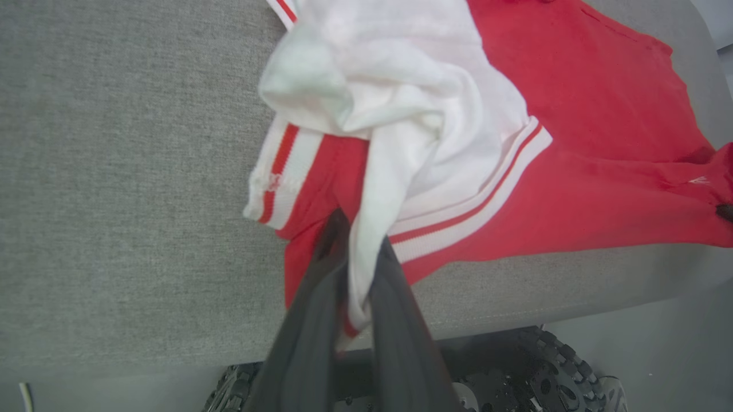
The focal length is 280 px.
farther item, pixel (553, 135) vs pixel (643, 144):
pixel (643, 144)
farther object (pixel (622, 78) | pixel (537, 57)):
pixel (622, 78)
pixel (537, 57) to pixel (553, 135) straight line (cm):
6.7
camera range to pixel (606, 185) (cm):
23.5
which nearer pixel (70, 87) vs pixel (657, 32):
pixel (70, 87)
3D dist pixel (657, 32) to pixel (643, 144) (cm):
16.8
